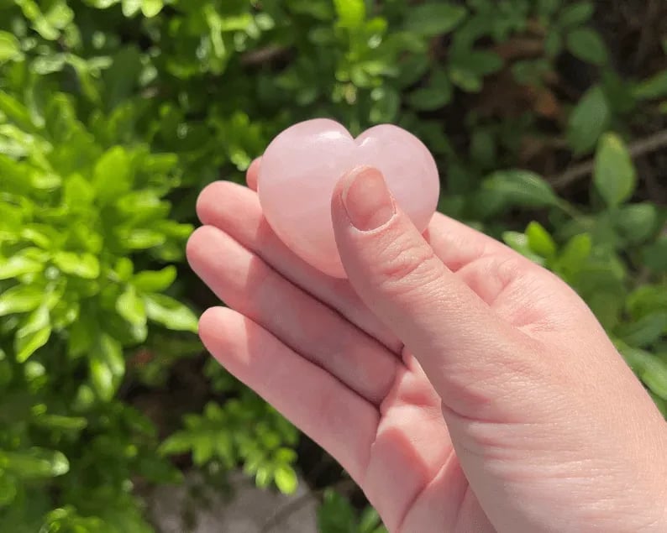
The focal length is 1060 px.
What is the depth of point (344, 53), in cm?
30.9
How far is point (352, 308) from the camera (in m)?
0.307
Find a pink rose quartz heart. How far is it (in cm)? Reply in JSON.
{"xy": [320, 172], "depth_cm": 26.5}
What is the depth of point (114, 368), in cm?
27.6
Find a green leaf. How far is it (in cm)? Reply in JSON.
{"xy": [521, 189], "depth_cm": 33.8}
